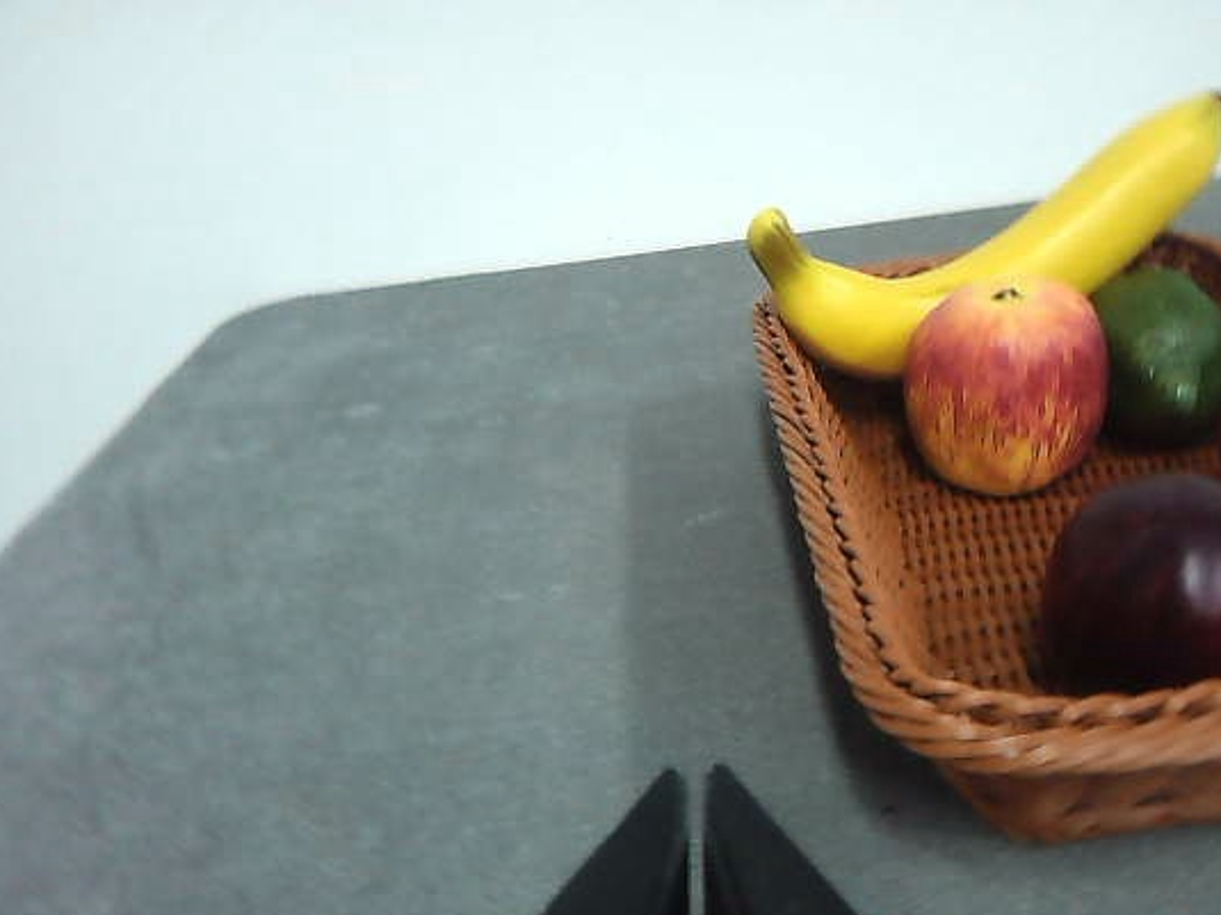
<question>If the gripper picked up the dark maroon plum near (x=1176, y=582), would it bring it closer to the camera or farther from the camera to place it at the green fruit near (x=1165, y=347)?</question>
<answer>farther</answer>
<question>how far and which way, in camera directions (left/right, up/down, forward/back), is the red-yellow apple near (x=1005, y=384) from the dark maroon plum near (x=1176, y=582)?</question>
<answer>12 mm to the left, then 62 mm up, then 96 mm forward</answer>
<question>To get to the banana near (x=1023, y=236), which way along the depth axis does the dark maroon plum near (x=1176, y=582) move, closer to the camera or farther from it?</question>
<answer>farther</answer>
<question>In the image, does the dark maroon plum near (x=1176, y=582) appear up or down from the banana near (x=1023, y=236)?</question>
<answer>down</answer>
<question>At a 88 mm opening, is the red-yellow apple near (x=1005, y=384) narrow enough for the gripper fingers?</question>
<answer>yes</answer>
